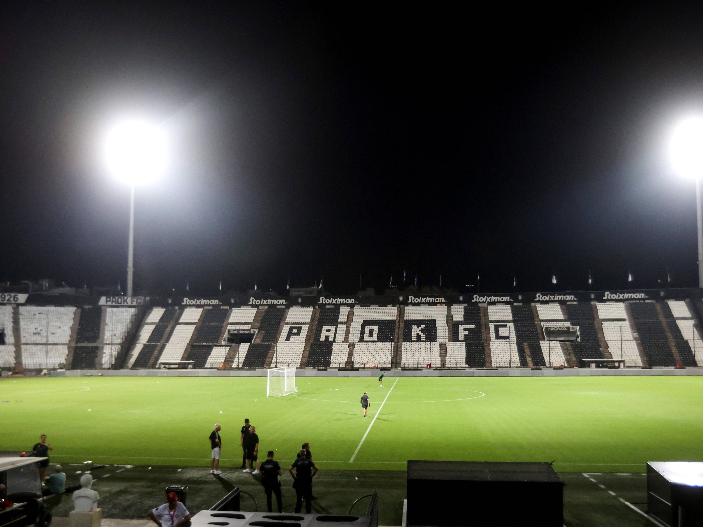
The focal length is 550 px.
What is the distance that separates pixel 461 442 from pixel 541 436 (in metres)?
3.66

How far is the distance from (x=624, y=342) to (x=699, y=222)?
54.4 feet

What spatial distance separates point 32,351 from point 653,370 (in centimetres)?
7272

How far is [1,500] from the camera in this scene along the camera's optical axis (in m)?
10.2

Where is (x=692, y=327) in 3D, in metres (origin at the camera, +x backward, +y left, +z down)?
(-69.66, -42.38, 7.95)

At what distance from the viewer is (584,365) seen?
219ft

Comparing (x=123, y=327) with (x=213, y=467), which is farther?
(x=123, y=327)

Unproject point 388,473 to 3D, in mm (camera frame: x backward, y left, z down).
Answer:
(-16781, -1109, 6388)

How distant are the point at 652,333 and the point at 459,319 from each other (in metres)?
23.9

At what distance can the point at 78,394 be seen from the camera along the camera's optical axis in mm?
41945

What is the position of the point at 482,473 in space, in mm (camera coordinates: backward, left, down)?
(-10062, -2364, 3813)

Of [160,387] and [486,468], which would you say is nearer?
[486,468]

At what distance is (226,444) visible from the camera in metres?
21.6

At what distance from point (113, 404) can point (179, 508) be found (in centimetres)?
2951

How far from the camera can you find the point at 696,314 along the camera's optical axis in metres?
71.8

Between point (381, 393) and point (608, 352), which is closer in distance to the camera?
point (381, 393)

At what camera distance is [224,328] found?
7831cm

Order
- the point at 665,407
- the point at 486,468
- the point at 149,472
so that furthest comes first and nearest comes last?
the point at 665,407 > the point at 149,472 > the point at 486,468

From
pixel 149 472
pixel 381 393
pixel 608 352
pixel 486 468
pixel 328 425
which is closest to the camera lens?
pixel 486 468

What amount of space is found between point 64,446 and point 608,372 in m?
56.5

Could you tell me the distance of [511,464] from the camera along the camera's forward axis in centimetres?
1100

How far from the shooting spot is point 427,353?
71.3 meters

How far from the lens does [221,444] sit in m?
18.2
